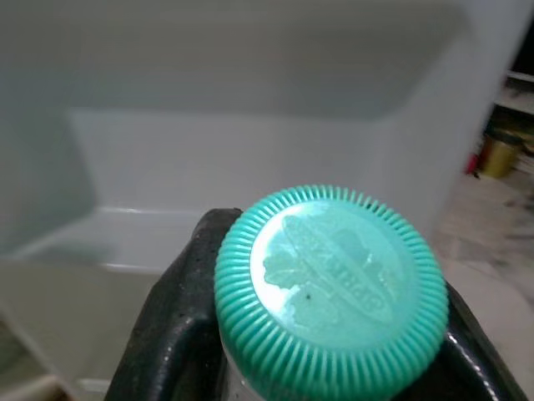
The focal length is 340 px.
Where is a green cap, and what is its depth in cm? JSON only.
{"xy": [330, 292], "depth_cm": 5.8}
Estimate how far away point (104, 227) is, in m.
0.300
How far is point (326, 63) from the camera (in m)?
0.200
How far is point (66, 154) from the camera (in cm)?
26.9
